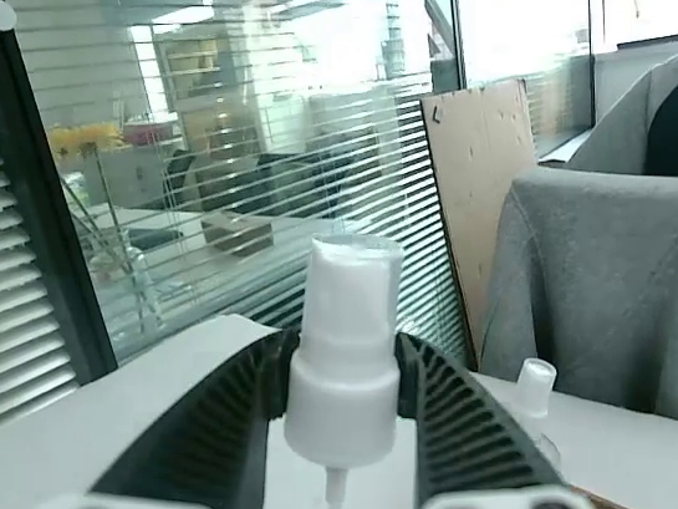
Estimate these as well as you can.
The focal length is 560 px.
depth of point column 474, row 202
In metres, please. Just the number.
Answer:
1.415
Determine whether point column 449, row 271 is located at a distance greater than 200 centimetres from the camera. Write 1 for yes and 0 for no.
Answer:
0
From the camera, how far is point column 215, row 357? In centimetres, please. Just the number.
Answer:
73.1
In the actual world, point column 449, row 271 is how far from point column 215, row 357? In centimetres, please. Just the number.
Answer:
80.9
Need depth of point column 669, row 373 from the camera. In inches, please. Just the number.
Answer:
19.3
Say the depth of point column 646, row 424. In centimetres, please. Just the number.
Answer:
47.6
